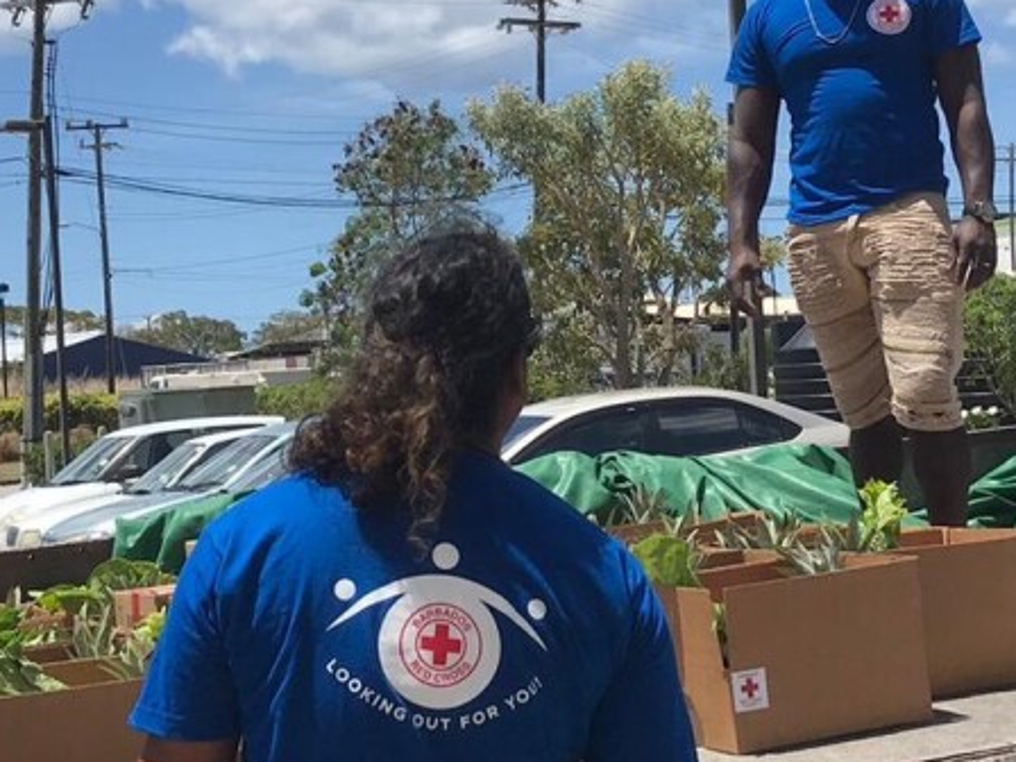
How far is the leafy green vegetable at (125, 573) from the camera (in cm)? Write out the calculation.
Endpoints: (89, 576), (175, 578)
Actual size ~ 17.1 cm
Apparent size = sqrt((175 - 89)**2 + (578 - 576)**2) = 86 px
Focal length ~ 2120 px
Distance = focal length * actual size / apparent size = 2120 * 17.1 / 86 = 421.5 cm
